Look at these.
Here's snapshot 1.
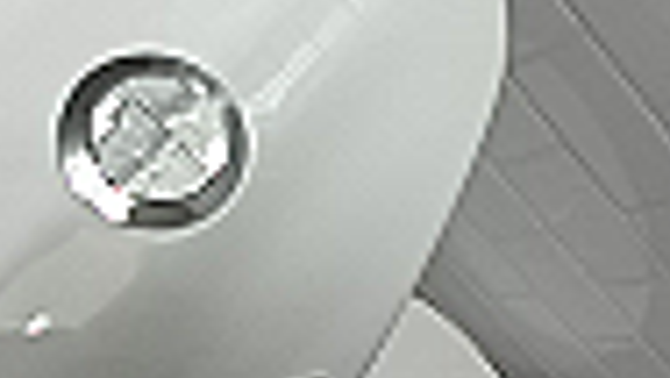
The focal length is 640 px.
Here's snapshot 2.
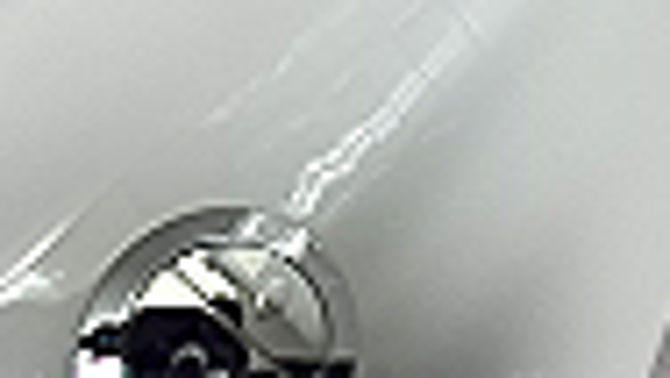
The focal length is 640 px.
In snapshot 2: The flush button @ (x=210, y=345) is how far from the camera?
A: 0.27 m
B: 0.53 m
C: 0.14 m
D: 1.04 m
C
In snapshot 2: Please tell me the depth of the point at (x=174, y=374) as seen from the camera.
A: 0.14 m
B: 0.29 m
A
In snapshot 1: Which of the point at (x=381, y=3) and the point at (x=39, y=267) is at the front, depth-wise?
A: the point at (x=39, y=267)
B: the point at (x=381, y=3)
A
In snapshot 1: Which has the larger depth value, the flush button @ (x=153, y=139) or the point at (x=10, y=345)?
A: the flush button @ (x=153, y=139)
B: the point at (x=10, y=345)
A
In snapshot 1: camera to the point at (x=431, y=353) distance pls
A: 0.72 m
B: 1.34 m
A
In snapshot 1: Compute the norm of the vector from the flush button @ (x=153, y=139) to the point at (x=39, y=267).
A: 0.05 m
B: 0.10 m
A
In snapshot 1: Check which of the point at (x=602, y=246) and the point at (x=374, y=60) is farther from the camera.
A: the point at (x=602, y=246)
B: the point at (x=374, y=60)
A
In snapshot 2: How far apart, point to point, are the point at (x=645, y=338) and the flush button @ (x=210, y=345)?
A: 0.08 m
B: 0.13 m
B
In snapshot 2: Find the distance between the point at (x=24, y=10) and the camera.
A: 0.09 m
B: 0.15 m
B
